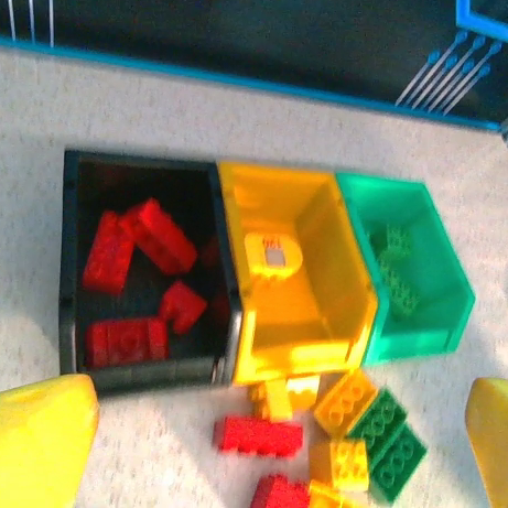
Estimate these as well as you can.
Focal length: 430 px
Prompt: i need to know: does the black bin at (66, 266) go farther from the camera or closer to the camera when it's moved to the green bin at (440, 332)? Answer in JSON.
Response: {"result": "farther"}

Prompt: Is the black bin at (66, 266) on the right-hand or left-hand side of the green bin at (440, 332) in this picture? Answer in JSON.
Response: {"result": "left"}

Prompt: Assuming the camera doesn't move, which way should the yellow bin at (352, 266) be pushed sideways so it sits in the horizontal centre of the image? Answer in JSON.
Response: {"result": "left"}

